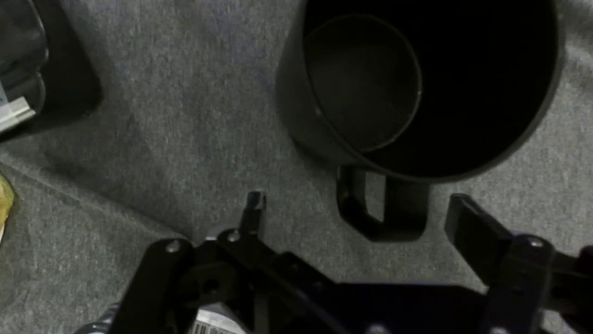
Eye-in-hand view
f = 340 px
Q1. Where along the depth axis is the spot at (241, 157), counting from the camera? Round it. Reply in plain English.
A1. The distance between the lens and the spot at (241, 157) is 20 centimeters.

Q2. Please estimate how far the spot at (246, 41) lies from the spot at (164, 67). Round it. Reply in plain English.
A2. In the real scene, the spot at (246, 41) and the spot at (164, 67) are separated by 5 centimeters, point to point.

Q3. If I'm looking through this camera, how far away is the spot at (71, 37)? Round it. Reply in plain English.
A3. From where the picture was taken, the spot at (71, 37) is about 17 centimeters away.

